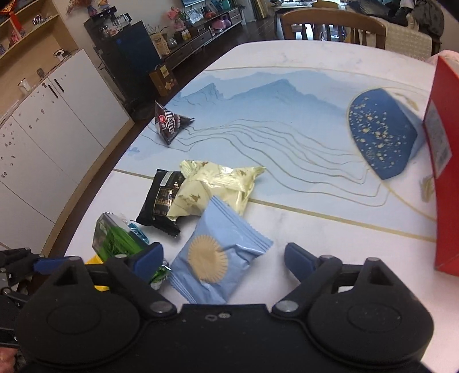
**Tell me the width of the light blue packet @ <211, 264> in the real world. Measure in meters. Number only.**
0.048

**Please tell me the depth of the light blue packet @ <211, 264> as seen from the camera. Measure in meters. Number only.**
0.143

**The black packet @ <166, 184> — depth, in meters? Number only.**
0.205

